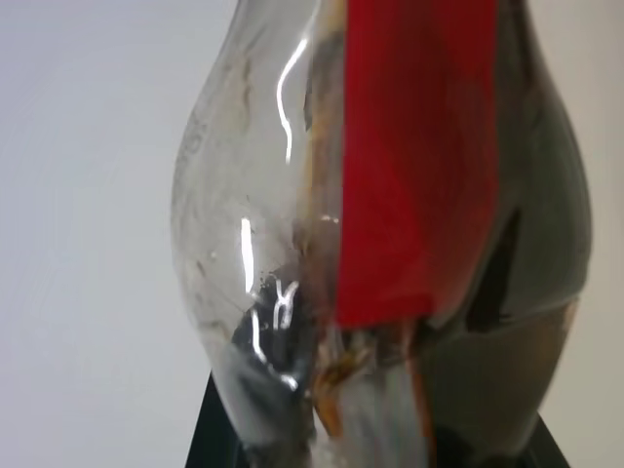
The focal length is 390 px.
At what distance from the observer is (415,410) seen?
69 mm

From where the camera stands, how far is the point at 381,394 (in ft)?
0.229

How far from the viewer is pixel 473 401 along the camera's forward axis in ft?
0.230

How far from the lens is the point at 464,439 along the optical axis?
0.207ft

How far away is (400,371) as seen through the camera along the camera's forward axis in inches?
2.86

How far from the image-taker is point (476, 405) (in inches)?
2.71

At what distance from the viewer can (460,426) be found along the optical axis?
0.065 m

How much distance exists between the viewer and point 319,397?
0.062m
